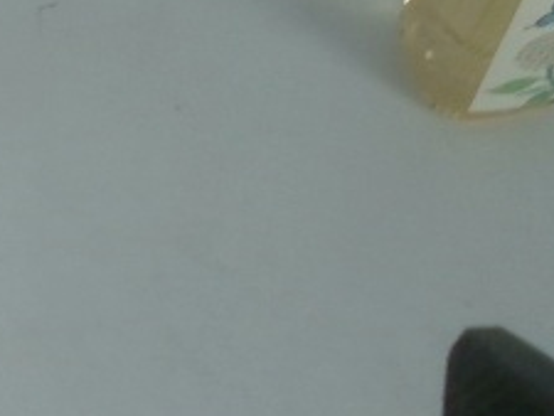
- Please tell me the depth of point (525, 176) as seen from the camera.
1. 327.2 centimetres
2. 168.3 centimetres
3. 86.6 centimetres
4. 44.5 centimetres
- 4
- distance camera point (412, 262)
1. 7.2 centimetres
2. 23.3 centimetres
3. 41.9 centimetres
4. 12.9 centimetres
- 3
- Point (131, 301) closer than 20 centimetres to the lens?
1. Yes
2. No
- 2
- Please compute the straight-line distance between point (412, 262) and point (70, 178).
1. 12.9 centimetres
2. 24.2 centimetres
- 1
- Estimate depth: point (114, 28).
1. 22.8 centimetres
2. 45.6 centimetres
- 2
